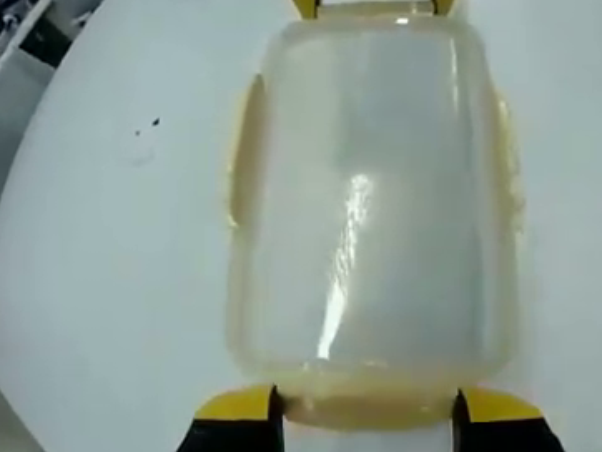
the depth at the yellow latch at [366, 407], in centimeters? 10.6
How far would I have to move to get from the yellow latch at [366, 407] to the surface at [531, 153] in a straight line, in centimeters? 22.7
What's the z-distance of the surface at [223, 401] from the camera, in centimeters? 9.6
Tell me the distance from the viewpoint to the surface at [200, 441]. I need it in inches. 3.0
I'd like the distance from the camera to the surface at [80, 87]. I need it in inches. 22.4
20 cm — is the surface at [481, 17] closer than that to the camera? no
